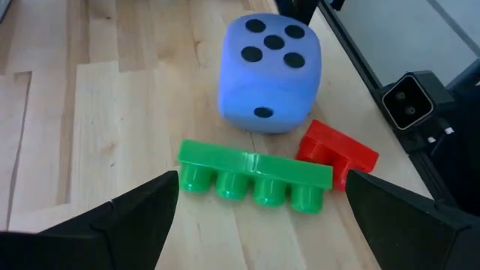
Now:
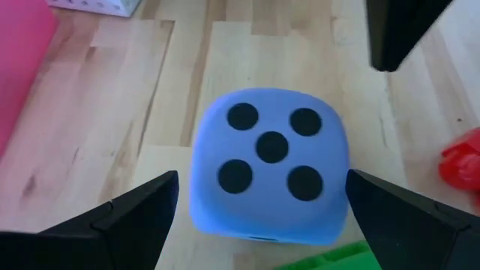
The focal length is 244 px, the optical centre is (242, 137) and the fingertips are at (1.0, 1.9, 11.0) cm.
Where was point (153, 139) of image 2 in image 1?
[23, 206]
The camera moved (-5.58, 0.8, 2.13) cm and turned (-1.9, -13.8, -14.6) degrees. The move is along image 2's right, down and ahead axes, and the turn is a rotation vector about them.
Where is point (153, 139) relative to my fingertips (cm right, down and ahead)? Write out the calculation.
In image 1: (23, 206)
Lens distortion: small
With the camera's turn undone = (23, 206) rotated by (1.9, 13.8, 14.6) degrees = (105, 146)
Parallax in x = 105 - 153 = -48 px
Pixels from centre = 105 - 242 = -137 px
Depth = (focal length · move right - pixels from centre · move ahead) / parallax = (244 · (-5.58) - (-137) · 2.13) / (-48) = (-1361.52 - (-291.81)) / (-48) = -1069.71 / (-48) = 22.3 cm
Right of the camera = (x - centre x) · depth / focal length = (153 - 242) · 22.3 / 244 = -8.1 cm
Down from the camera = (y - centre y) · depth / focal length = (139 - 137) · 22.3 / 244 = 0.2 cm
Offset = (right, down, depth) - fingertips = (-8.1, 0.2, 22.3) - (1.0, 1.9, 11.0) = (-9.1, -1.7, 11.3) cm
Between the fingers? no
